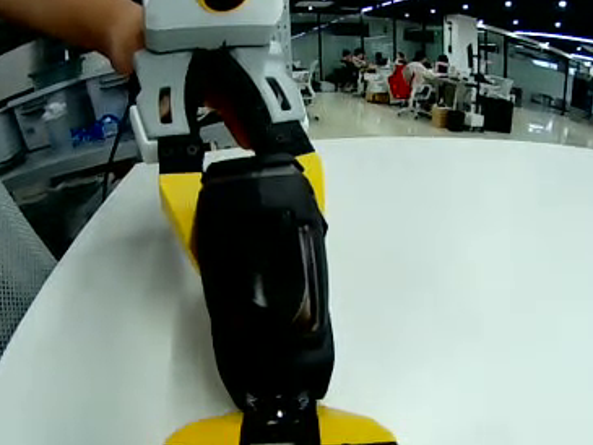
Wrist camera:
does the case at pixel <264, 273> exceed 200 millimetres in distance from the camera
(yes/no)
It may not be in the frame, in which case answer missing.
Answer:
no
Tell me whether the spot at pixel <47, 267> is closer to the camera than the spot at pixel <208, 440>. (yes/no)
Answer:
no
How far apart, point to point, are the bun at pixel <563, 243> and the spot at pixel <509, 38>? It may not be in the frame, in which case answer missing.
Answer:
missing
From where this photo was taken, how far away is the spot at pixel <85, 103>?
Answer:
roughly 1015 millimetres
